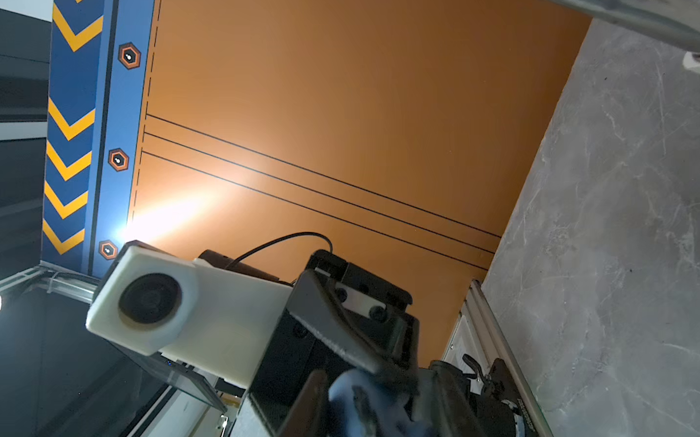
(1) Along the viewing direction, how far away is pixel (159,40)? Measure in mm. Use a full sentence.
Solution: The camera's distance to pixel (159,40) comes out to 653 mm.
(2) Range to pixel (289,67)? Measure in mm. Use a full sentence.
Solution: The distance from the camera to pixel (289,67) is 629 mm.
(3) For this image, determine the depth of pixel (169,57). Measure in mm. Use a full sentence.
Solution: Measured from the camera, pixel (169,57) is 659 mm away.
(4) At what distance from the camera does pixel (481,62) appear? Measure in mm. Use a full sentence.
Solution: From the viewpoint of this photo, pixel (481,62) is 569 mm away.
(5) Pixel (344,43) — depth? Measure in mm. Use a full sentence.
Solution: Pixel (344,43) lies at roughly 600 mm from the camera.
(6) At what distance from the camera does pixel (518,250) appear? Measure in mm. Use a full sentence.
Solution: Pixel (518,250) has a depth from the camera of 526 mm.
(7) Less than 200 mm between the lens and pixel (583,79)?
Solution: no
